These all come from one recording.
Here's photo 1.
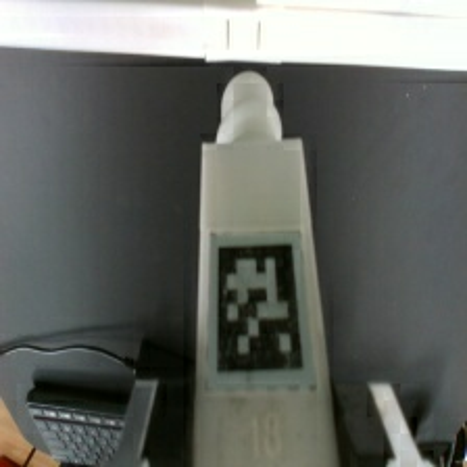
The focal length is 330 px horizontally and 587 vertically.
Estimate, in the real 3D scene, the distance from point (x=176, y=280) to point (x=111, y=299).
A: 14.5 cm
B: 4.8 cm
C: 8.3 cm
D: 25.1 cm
C
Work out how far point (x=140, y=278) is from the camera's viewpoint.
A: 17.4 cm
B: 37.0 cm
B
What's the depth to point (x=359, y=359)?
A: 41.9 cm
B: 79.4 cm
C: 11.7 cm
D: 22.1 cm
A
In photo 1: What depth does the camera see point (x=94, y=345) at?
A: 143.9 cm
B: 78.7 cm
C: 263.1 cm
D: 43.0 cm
D
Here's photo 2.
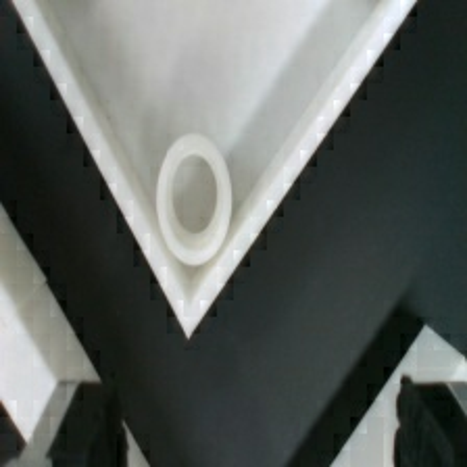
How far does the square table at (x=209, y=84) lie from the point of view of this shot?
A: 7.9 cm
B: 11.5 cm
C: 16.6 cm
C
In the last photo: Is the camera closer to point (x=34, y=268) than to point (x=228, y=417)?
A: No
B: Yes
B
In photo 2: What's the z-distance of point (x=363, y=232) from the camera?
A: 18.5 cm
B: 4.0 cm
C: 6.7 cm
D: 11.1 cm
A
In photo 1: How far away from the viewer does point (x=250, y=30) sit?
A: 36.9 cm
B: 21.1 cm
B
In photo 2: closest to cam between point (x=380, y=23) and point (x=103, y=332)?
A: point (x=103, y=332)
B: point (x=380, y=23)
B
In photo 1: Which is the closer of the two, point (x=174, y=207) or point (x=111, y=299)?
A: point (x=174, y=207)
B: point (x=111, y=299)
A
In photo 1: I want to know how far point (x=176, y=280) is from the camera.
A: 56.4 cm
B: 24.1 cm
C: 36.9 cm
C
